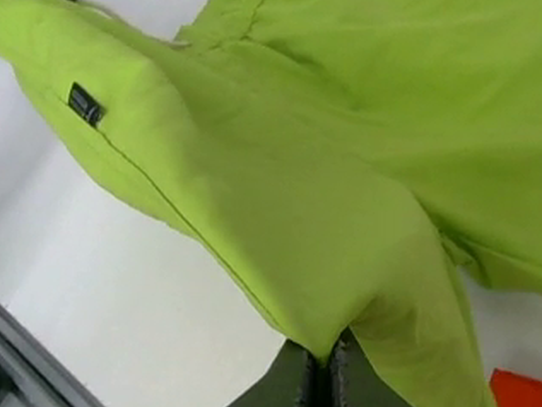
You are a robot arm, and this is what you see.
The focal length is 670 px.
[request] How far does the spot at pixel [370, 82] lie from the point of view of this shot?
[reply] 54.2 centimeters
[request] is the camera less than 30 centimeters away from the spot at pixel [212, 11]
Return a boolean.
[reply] false
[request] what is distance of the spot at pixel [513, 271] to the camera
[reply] 45.0 centimeters
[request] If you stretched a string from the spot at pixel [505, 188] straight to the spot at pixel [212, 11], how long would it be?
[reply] 32.7 centimeters
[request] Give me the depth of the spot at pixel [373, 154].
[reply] 50.6 centimeters
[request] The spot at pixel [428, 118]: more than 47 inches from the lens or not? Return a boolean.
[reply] false
